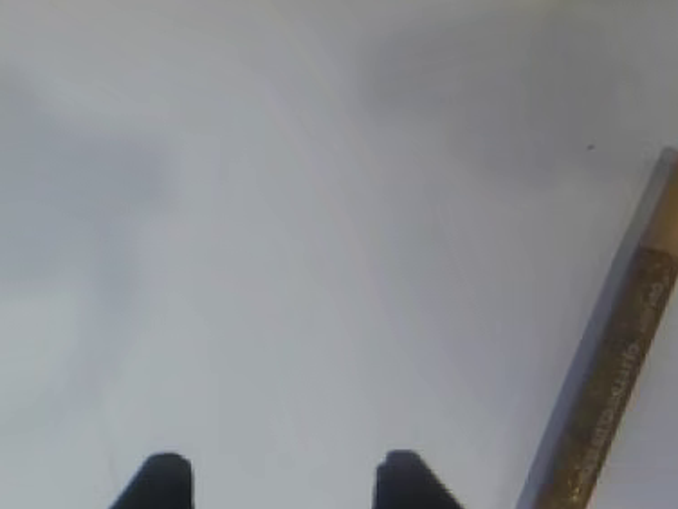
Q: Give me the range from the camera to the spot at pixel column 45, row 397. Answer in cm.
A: 26.8 cm.
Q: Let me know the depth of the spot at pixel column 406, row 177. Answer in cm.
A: 28.6 cm.
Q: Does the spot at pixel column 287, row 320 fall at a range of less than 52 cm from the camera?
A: Yep.
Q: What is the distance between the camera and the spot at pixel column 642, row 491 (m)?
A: 0.299 m.
